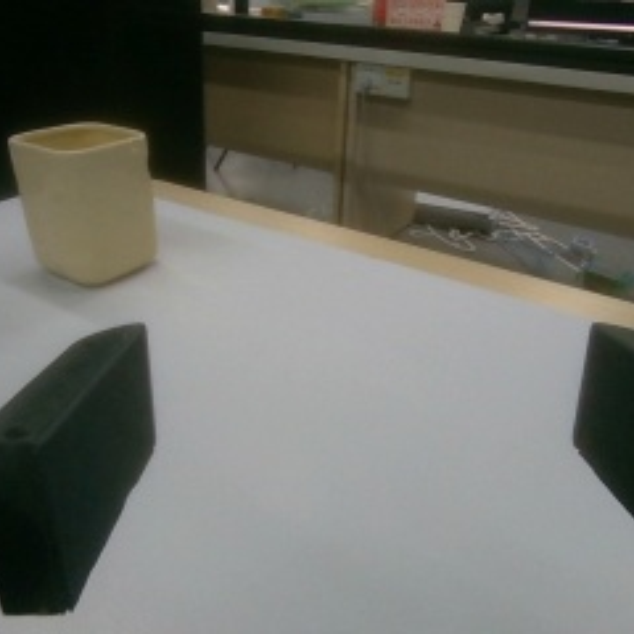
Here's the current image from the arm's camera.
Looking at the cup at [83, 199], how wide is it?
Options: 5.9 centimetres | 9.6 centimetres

9.6 centimetres

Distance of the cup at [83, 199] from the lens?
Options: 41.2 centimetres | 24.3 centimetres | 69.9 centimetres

41.2 centimetres

